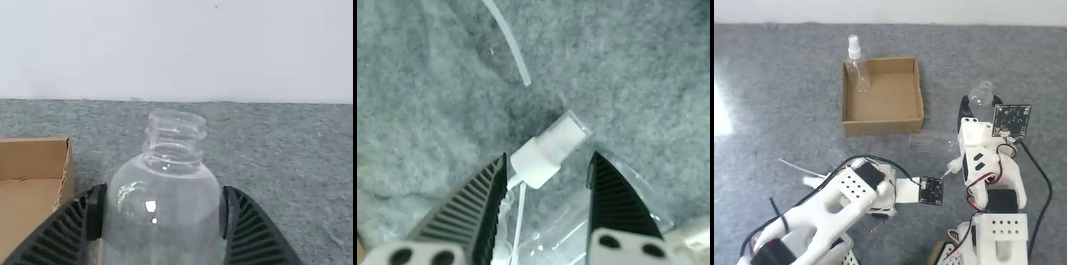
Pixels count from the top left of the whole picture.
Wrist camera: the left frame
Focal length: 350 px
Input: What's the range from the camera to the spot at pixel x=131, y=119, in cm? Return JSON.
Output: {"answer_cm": 45}
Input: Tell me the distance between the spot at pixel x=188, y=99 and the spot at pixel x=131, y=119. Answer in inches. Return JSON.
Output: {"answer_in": 4}
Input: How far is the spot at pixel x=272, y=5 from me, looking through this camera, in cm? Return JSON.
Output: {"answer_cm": 41}
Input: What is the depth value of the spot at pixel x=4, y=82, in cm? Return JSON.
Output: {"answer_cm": 46}
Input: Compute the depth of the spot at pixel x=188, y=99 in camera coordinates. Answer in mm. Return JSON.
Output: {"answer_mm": 487}
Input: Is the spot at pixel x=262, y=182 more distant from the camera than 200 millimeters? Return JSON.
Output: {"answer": true}
